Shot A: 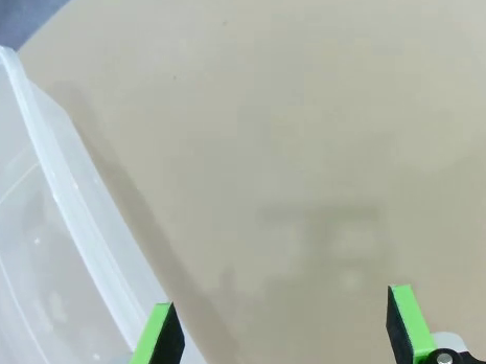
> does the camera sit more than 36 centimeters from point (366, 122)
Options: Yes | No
No
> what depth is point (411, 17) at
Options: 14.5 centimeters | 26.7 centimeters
26.7 centimeters
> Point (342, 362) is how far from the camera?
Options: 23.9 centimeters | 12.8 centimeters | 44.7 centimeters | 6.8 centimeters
23.9 centimeters
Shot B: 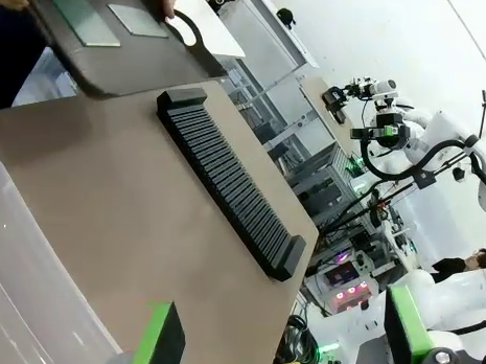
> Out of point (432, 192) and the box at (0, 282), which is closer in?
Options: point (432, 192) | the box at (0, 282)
the box at (0, 282)
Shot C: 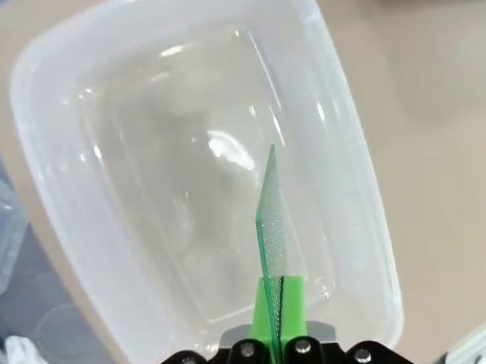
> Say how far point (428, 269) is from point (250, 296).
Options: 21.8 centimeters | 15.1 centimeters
21.8 centimeters
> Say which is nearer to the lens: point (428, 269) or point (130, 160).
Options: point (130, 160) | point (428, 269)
point (130, 160)
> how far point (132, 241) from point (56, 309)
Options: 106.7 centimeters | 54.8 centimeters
106.7 centimeters
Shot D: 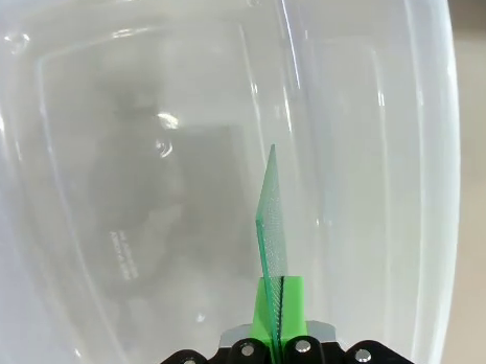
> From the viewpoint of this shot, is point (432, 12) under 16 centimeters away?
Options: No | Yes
Yes
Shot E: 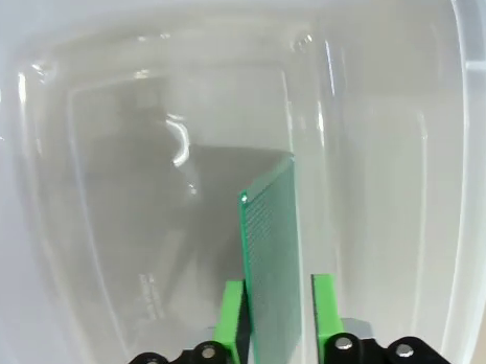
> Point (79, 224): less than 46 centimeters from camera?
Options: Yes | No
Yes
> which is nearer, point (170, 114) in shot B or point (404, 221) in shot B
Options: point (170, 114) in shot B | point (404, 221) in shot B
point (170, 114) in shot B
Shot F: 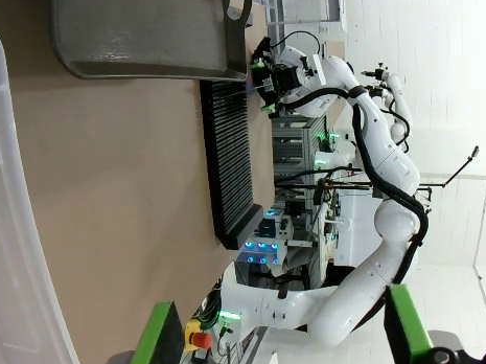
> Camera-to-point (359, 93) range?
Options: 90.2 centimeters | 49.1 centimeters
90.2 centimeters
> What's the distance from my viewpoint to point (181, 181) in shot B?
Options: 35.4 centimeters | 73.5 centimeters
73.5 centimeters
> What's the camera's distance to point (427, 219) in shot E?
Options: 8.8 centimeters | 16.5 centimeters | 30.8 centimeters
16.5 centimeters
